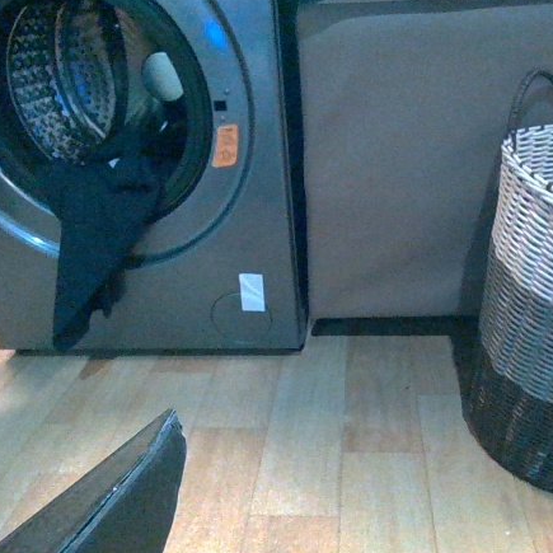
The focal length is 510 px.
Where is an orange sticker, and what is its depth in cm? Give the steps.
Position in the image: (225, 158)
Edge pixels: (225, 125), (225, 167)
Size in pixels = 167 - 125 = 42 px
True size ≈ 6.1 cm
Distance from the camera = focal length · true size / size in pixels = 510 · 6.1 / 42 = 74.1 cm
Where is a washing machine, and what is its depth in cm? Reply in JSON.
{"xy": [200, 251], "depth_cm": 81.2}
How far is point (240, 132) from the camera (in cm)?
75.1
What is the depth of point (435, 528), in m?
0.685
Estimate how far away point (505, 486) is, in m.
0.747
